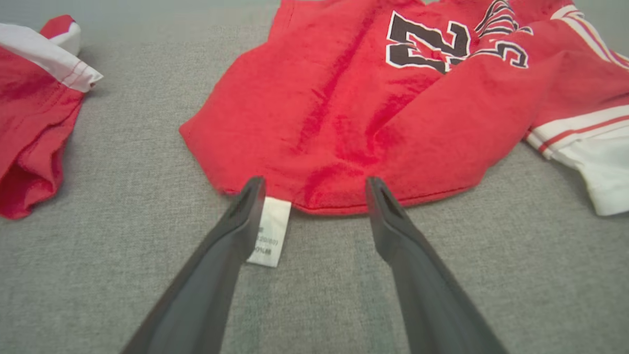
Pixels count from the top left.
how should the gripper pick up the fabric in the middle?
pinch the bottom hem and lift gently
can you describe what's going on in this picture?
two dark gripper fingers reach in from the bottom over a grey surface. a rumpled red garment with black and white lettering lies ahead of them, and another red and white piece of fabric sits at the left edge.
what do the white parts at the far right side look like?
the white fabric there has red stripes running across it.
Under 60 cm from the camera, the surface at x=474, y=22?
Yes.
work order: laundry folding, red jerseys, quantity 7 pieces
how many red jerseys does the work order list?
the work order lists 7 pieces.
